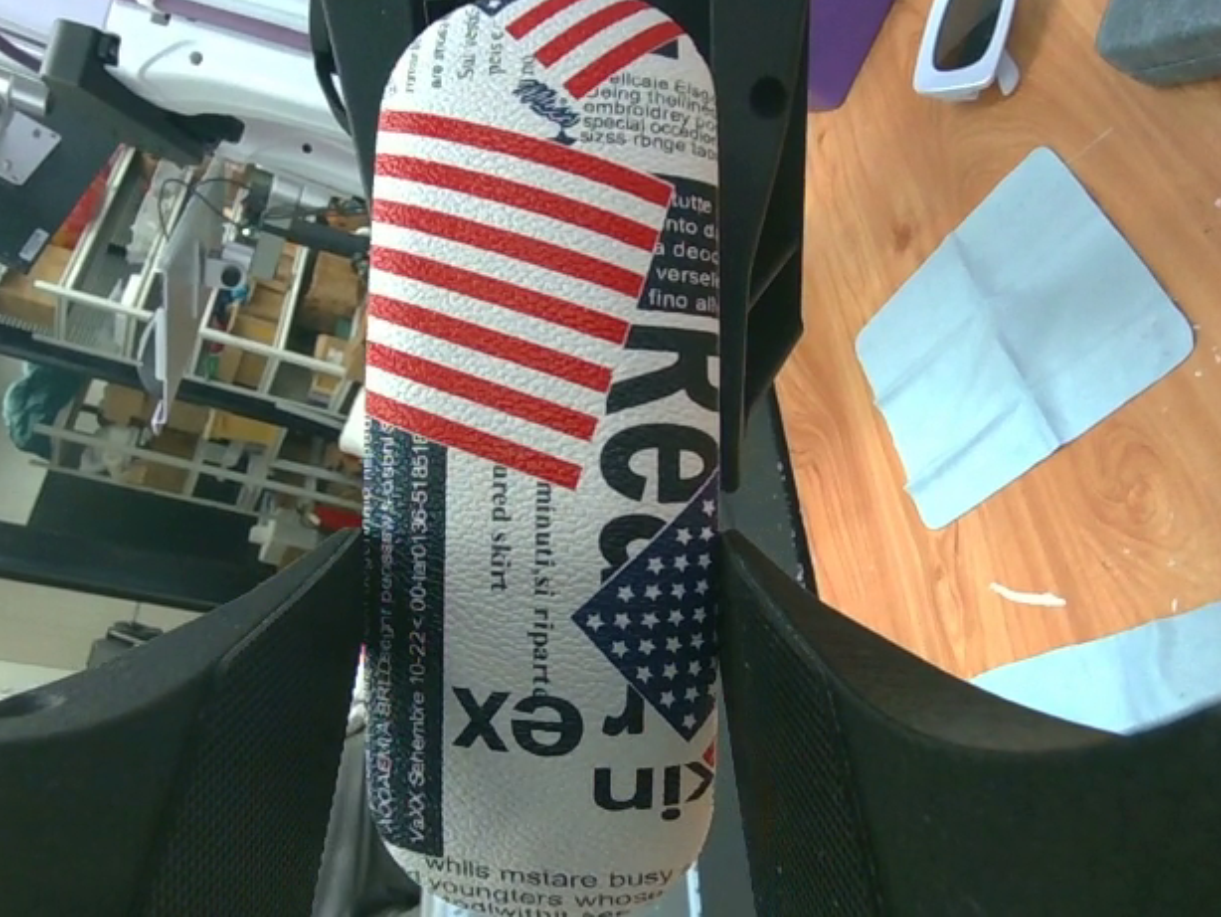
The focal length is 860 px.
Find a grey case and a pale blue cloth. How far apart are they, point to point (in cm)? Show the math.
Grey case: pixel (1208, 20), depth ≈ 29.5 cm
Pale blue cloth: pixel (1033, 329), depth ≈ 36.8 cm
Offset in the image plane ≈ 10.1 cm
Depth offset = 36.8 − 29.5 = 7.3 cm
Distance = √(offset in the image plane² + depth offset²) = √(10.1² + 7.3²) = 12.5 cm
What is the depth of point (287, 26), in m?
0.364
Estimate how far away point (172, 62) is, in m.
0.367
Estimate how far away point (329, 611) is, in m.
0.114
